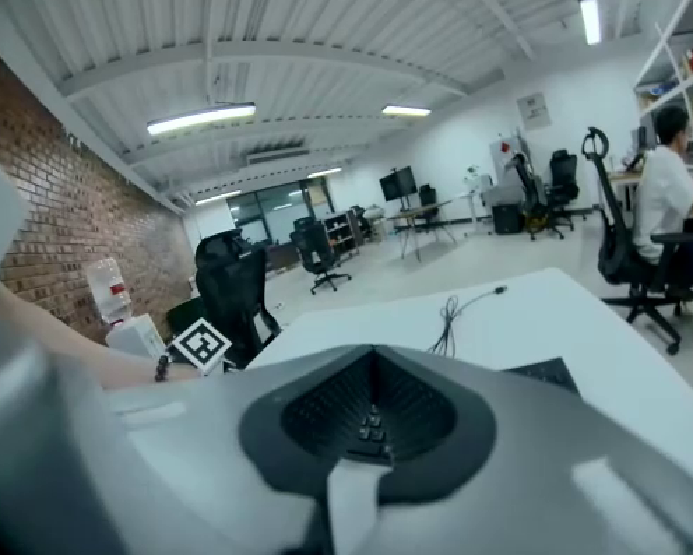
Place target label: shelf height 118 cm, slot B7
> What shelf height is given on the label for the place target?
118 cm
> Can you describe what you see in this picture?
I see a bright office with a white table holding a cable in front of me, black office chairs around the room, a brick wall on the left and a seated person on the right.
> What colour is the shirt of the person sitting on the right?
White
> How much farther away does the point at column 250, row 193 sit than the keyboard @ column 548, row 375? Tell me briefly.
About 4.32 metres further away.
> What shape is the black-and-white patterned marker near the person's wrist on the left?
The marker is square, tilted so that it looks like a diamond.
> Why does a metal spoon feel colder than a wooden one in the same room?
Metal conducts heat away from your hand faster than wood does.
